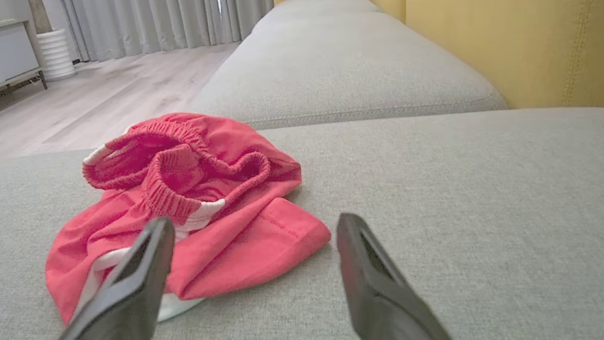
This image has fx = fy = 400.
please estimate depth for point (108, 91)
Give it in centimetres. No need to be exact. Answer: 253 centimetres
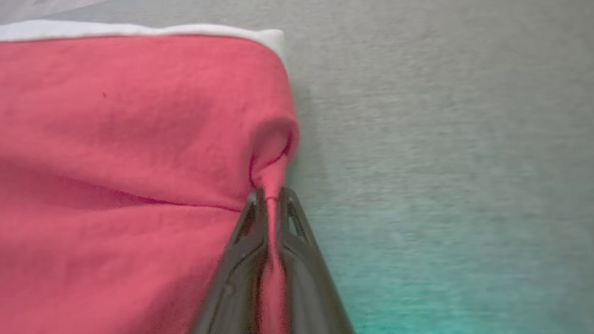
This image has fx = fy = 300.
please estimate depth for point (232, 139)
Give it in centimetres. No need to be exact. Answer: 11 centimetres
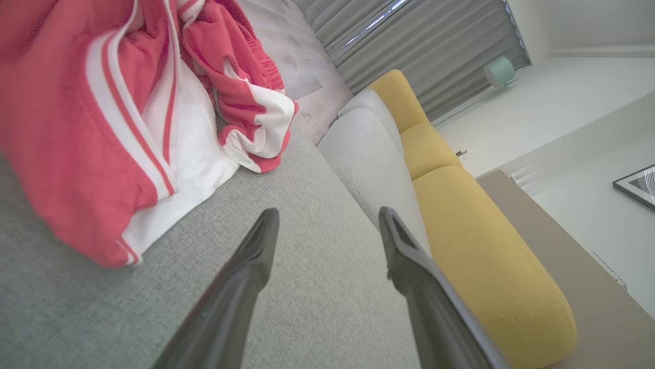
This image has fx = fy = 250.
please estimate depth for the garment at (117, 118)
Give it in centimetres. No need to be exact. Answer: 13 centimetres
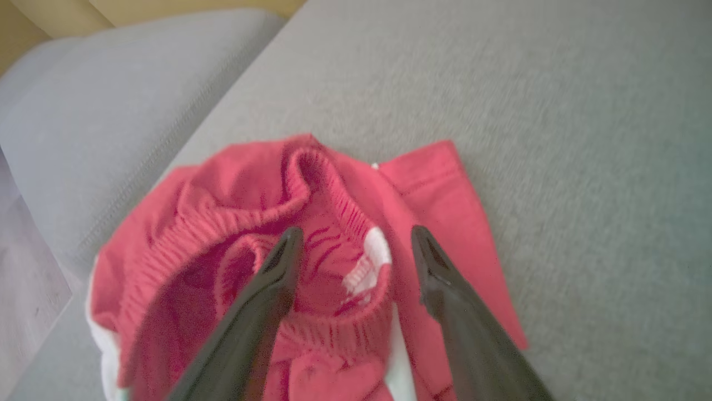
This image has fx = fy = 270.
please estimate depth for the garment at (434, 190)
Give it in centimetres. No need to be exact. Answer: 14 centimetres
